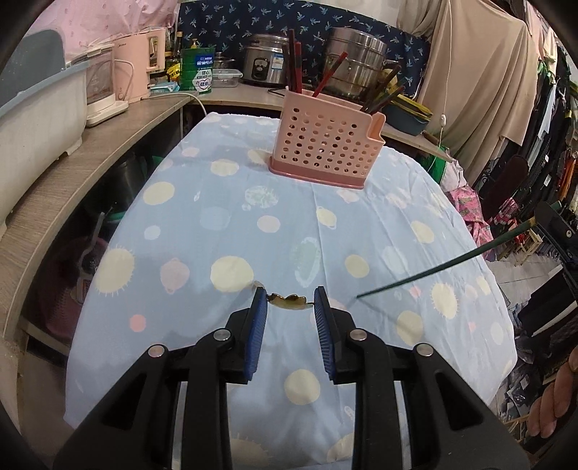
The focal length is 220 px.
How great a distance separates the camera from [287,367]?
17.8 cm

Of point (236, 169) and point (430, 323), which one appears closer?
point (430, 323)

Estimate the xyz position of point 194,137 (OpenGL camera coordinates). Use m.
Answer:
(-0.205, 0.209, -0.415)

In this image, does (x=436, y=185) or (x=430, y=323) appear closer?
(x=430, y=323)

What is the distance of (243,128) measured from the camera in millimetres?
481

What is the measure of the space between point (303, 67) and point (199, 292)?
1292 mm

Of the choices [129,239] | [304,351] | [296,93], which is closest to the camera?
[304,351]

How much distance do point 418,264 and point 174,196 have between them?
380mm

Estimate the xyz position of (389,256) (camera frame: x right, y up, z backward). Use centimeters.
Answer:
(14.5, -3.2, -29.9)

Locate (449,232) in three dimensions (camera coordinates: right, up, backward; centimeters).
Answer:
(33.8, 0.4, -38.1)

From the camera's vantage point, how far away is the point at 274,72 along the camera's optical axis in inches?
30.64

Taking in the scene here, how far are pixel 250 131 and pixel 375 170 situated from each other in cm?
31.1

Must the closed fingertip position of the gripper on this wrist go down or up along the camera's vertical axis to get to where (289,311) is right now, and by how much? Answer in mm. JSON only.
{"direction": "down", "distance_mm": 43}

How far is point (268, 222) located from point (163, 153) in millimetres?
647

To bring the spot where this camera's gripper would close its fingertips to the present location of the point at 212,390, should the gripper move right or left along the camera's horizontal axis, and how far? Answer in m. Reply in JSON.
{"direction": "left", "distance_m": 0.021}

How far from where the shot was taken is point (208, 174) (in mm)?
334

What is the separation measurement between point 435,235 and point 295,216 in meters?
0.278

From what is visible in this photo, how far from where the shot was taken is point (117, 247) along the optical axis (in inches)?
8.45

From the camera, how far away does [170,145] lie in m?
0.671

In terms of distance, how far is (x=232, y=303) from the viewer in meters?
0.209

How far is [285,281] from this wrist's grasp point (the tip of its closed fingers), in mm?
111

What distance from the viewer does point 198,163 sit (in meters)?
0.349

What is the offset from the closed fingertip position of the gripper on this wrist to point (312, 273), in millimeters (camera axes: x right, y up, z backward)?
(27, -10, -125)

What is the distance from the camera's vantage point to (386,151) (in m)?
0.605

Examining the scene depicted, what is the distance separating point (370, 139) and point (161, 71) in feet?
3.084

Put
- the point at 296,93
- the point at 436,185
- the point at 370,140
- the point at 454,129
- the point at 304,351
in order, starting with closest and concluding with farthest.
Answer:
the point at 304,351 < the point at 296,93 < the point at 370,140 < the point at 436,185 < the point at 454,129

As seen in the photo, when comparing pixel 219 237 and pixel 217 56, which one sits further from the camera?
pixel 217 56
